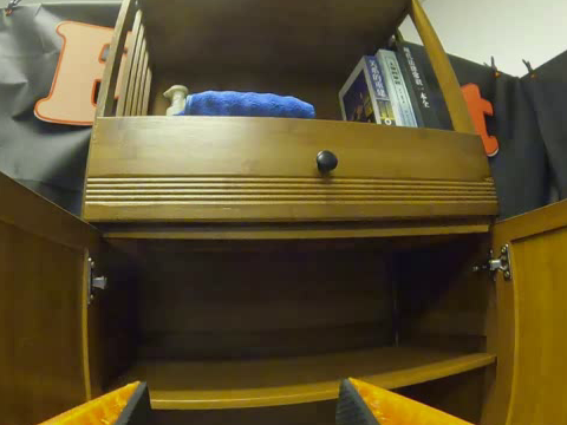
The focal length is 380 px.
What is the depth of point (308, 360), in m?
0.610
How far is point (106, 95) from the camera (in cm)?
45.7
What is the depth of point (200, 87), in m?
0.832
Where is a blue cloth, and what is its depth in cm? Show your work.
Pixel: (212, 103)
Opposite edges: (186, 102), (312, 105)
Size in the image = sqrt((312 - 186)^2 + (105 - 102)^2) = 126 px
Physical size ≈ 16.9 cm
Distance from the camera = focal length * physical size / size in the image = 380 * 16.9 / 126 = 51.0 cm
